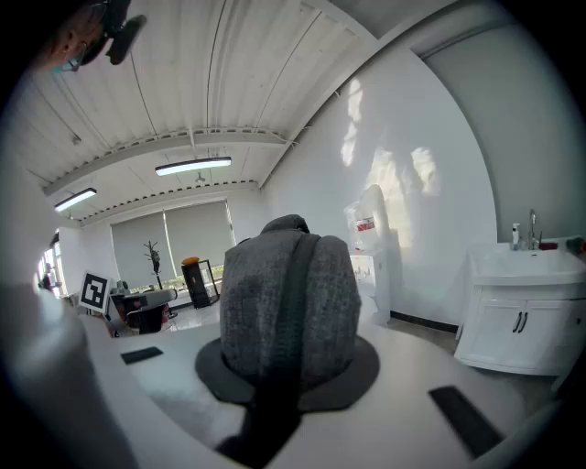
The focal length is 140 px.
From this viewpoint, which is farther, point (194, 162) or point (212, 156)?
point (212, 156)

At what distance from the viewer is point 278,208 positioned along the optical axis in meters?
3.184

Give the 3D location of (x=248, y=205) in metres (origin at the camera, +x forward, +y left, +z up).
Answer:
(3.623, 1.212, 0.901)

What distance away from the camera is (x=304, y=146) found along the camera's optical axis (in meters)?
1.973

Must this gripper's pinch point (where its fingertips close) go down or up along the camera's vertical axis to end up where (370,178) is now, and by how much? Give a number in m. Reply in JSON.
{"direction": "up", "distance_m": 0.664}

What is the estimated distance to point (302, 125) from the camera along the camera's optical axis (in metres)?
1.662

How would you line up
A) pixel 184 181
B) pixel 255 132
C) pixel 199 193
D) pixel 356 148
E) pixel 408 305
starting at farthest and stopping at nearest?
pixel 199 193
pixel 184 181
pixel 255 132
pixel 356 148
pixel 408 305

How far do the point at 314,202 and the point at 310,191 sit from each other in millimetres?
190

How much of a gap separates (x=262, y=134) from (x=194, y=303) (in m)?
3.546

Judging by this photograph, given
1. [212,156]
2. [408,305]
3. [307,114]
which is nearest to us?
[408,305]

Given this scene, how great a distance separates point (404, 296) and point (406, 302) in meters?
0.072

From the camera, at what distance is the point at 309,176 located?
2.028 metres

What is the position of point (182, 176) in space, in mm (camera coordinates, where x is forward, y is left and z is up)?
(2274, 2277, 1289)

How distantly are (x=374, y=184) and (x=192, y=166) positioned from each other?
2.370 meters

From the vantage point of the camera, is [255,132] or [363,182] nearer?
[363,182]

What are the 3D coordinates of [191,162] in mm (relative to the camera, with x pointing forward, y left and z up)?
(1563, 1435, 1081)

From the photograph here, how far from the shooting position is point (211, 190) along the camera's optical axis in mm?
3124

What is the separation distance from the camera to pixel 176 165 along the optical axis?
1.455 metres

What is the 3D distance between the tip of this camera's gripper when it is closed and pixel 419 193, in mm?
1352

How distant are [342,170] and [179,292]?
13.488ft

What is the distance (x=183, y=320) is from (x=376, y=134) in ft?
13.434

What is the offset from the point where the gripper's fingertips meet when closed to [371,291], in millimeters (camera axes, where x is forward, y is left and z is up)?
(1028, -727, -436)

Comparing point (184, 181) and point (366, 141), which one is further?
point (184, 181)

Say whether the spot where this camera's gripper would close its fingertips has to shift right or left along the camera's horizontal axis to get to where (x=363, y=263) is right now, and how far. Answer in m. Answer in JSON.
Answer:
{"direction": "right", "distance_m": 0.641}

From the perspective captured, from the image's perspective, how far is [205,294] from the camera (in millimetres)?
2657

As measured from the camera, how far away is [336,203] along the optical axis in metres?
1.702

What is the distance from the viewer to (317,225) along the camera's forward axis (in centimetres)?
212.1
